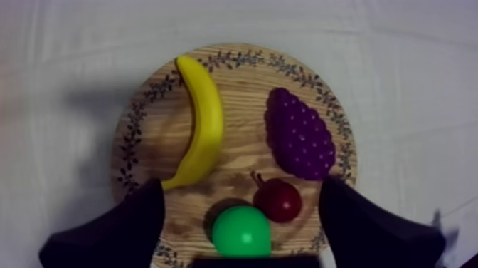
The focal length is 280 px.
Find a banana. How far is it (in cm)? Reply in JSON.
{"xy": [198, 163], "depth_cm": 31.3}
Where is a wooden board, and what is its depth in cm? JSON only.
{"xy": [251, 69], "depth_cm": 35.0}
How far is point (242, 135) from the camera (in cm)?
35.5
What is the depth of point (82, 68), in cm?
32.1
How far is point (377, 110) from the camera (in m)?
0.40
